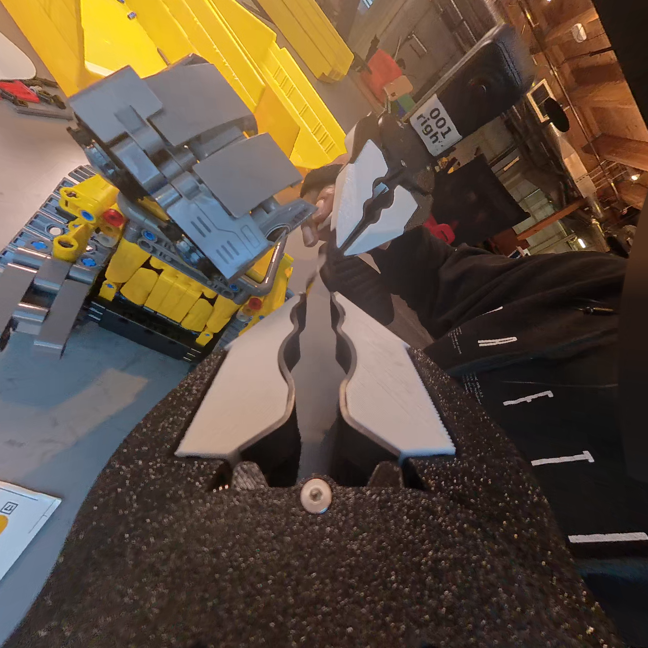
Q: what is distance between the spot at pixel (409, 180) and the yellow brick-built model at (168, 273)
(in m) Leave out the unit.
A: 0.192
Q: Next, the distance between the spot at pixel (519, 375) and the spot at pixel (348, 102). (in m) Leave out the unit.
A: 1.138
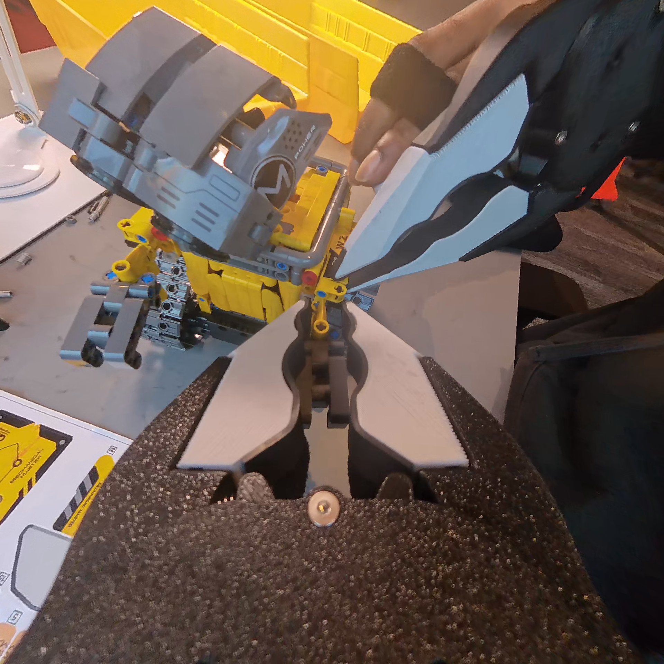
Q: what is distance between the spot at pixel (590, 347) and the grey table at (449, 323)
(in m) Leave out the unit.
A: 0.108
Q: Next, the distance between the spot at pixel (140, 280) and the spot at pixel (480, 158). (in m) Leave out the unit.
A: 0.167
